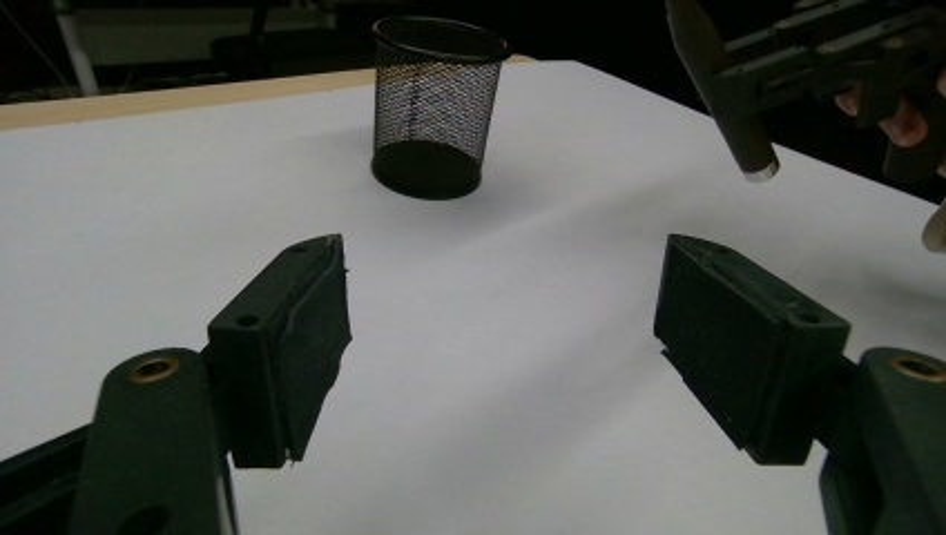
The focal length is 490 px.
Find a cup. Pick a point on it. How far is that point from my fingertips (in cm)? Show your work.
Where the fingertips would meet: at (515, 276), depth ≈ 11.2 cm
Cup: at (436, 108), depth ≈ 30.0 cm
Forward = object depth - fingertip depth = 30.0 - 11.2 = 18.8 cm
Right of the fingertips ≈ -3.3 cm
Down from the fingertips ≈ -10.1 cm
Distance = √(forward² + right² + down²) = √(18.8² + (-3.3)² + (-10.1)²) = 21.6 cm
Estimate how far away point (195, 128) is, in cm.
36.7
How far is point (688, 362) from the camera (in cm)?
9.3
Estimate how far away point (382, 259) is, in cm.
28.2
